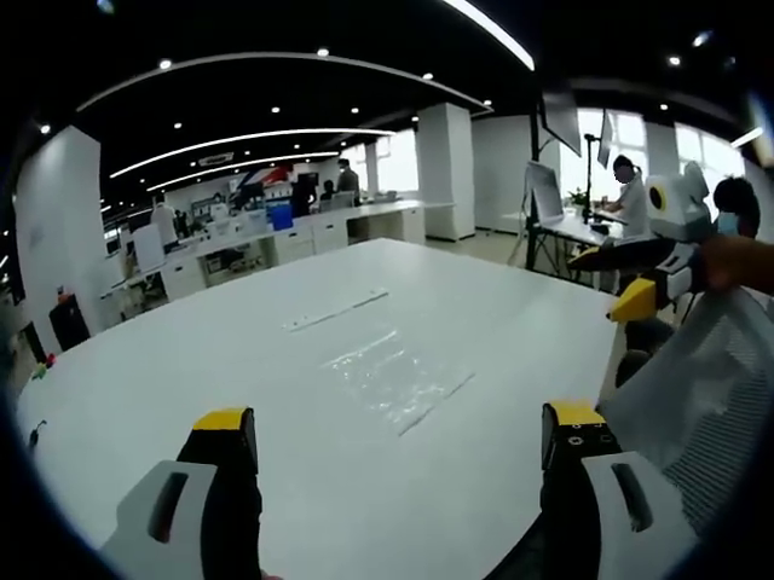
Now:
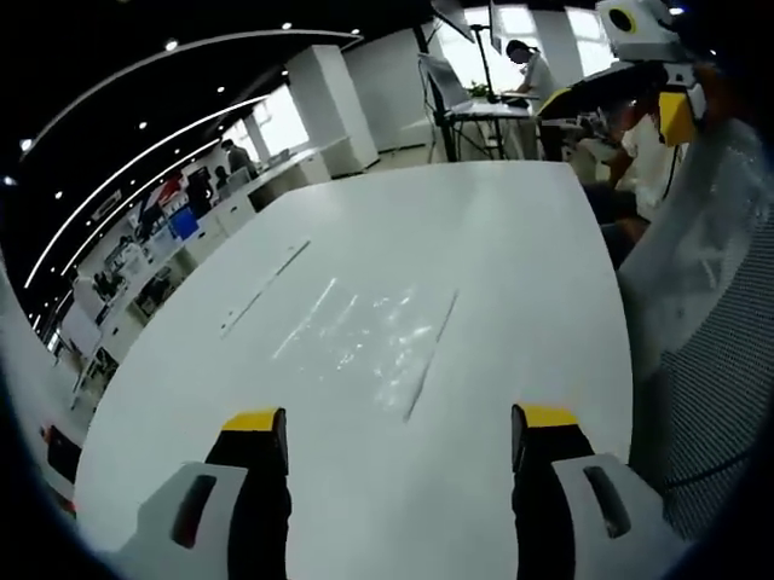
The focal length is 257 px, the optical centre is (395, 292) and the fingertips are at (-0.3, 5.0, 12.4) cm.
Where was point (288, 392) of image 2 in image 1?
[316, 400]
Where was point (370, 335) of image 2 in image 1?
[400, 379]
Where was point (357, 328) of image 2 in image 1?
[393, 371]
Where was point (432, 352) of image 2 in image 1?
[434, 405]
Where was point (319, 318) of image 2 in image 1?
[371, 353]
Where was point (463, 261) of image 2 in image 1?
[491, 355]
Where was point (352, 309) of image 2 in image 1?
[397, 357]
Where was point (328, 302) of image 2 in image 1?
[382, 345]
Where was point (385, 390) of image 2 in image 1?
[393, 414]
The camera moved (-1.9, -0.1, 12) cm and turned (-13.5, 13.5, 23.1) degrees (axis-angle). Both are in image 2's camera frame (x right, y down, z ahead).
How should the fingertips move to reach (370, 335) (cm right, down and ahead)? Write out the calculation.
Same point in image 1: (400, 379)
Lens distortion: too large to triangulate
Depth ≈ 30.1 cm
Right of the camera = (x − centre x) × depth / focal length = (370 − 395) × 30.1 / 257 = -2.9 cm
Down from the camera = (y − centre y) × depth / focal length = (335 − 292) × 30.1 / 257 = 5.0 cm
From the fingertips = (right, down, depth) − fingertips = (-2.9, 5.0, 30.1) − (-0.3, 5.0, 12.4) = (-2.6, 0.0, 17.7) cm
If I closed now, would that point be between the fingertips? no
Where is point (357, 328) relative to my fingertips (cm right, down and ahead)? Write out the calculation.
Same point in image 1: (393, 371)
Lens distortion: too large to triangulate
Depth ≈ 31.6 cm
Right of the camera = (x − centre x) × depth / focal length = (357 − 395) × 31.6 / 257 = -4.7 cm
Down from the camera = (y − centre y) × depth / focal length = (328 − 292) × 31.6 / 257 = 4.4 cm
From the fingertips = (right, down, depth) − fingertips = (-4.7, 4.4, 31.6) − (-0.3, 5.0, 12.4) = (-4.4, -0.6, 19.2) cm
If I closed now, would that point be between the fingertips? no
